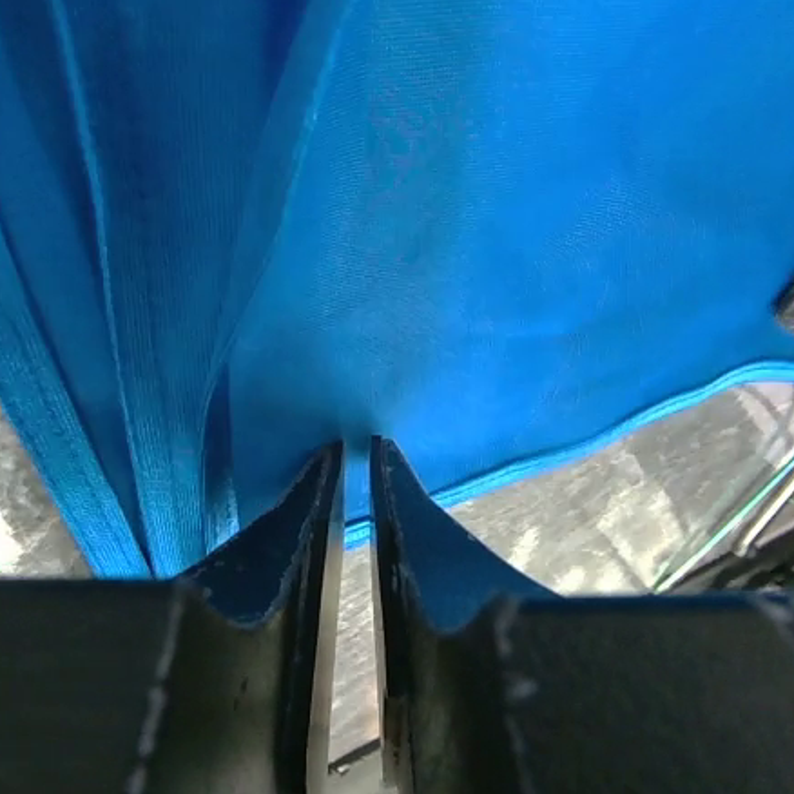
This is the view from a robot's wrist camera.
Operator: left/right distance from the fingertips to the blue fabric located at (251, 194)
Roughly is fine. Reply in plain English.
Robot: Should be 14 millimeters to the left.
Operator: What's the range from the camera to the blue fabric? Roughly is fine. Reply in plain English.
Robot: 101 millimeters, roughly.
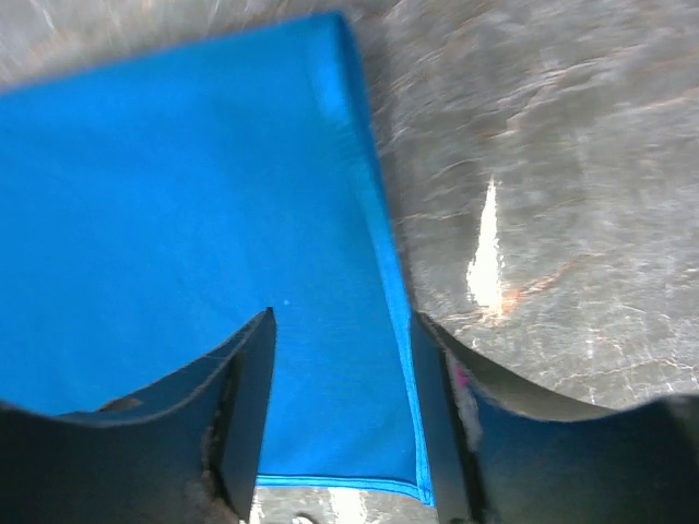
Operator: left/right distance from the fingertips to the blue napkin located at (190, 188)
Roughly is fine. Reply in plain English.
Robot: Should be 69 millimeters to the left.
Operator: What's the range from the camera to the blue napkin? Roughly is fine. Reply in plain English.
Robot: 195 millimeters, roughly.
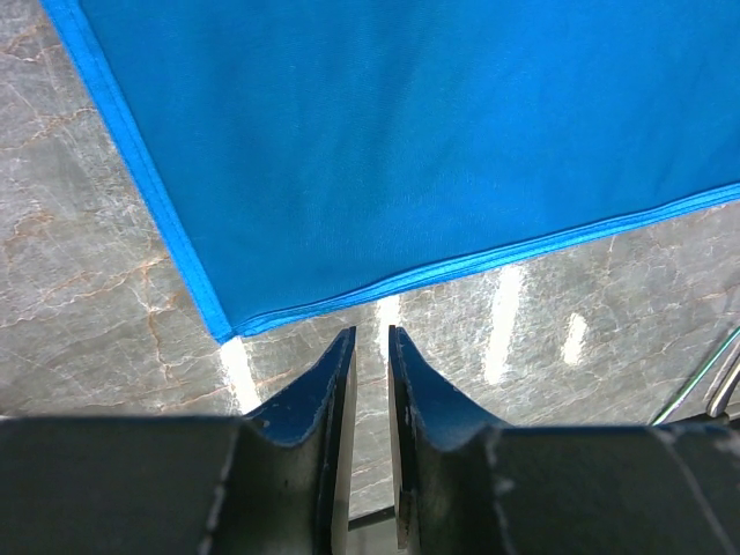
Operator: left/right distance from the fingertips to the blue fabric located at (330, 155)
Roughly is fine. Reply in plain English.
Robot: Should be 17 millimeters to the left.
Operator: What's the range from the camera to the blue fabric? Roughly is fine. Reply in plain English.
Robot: 178 millimeters, roughly.
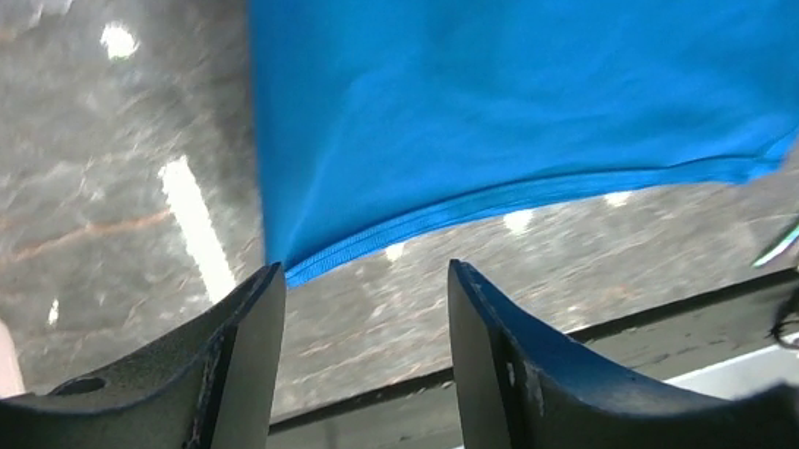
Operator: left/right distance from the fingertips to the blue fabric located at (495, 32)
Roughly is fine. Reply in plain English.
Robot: Should be 40 millimeters to the right.
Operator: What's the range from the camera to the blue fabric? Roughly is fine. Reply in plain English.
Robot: 177 millimeters, roughly.
